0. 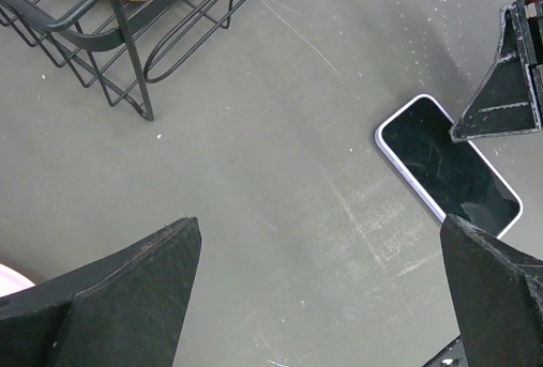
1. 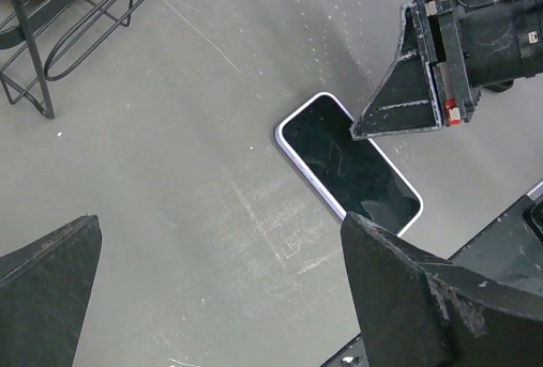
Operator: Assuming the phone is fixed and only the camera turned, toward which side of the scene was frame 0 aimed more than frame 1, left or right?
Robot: Left
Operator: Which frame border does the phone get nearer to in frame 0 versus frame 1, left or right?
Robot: Right
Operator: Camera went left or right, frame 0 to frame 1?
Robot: Right
